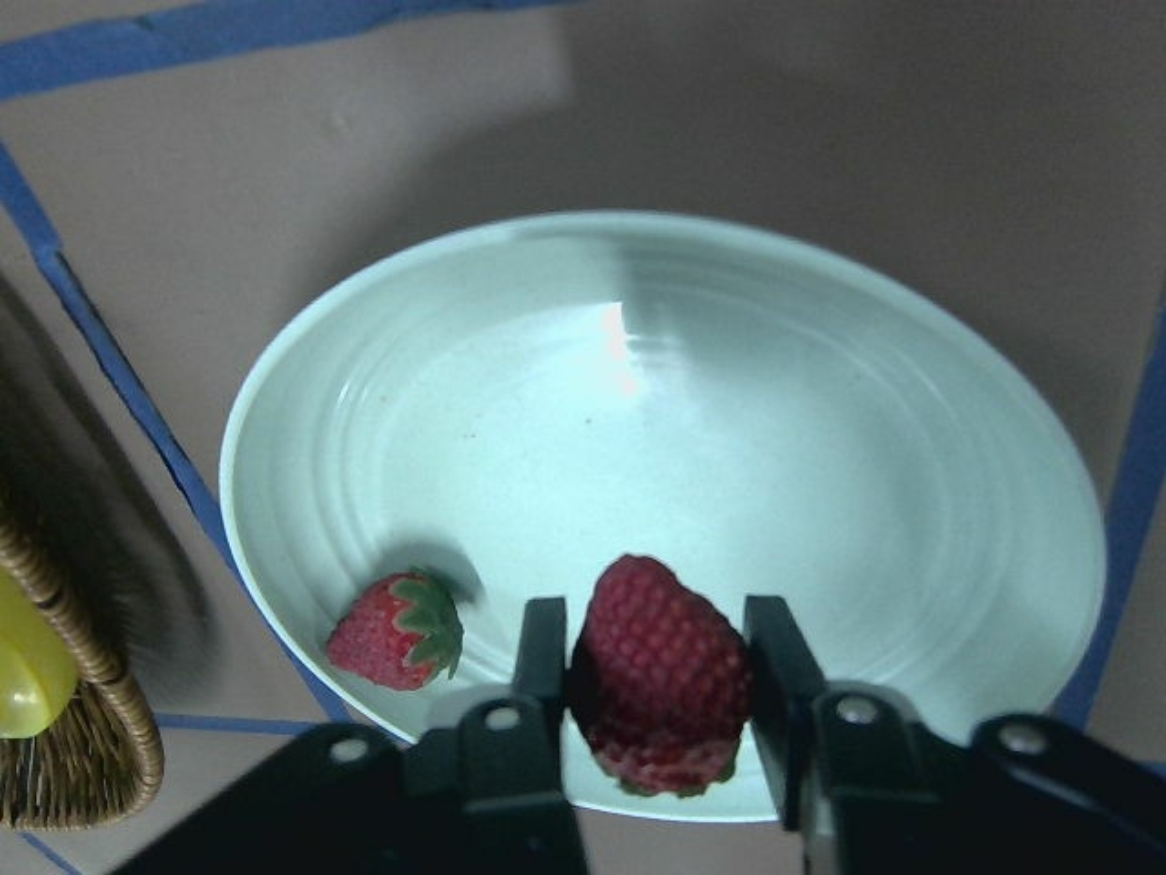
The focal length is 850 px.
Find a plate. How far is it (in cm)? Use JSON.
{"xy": [532, 400], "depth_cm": 18.6}
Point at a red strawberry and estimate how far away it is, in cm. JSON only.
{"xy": [662, 679], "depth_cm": 12.6}
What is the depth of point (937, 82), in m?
0.140
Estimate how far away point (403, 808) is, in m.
0.102
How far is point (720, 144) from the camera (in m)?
0.151
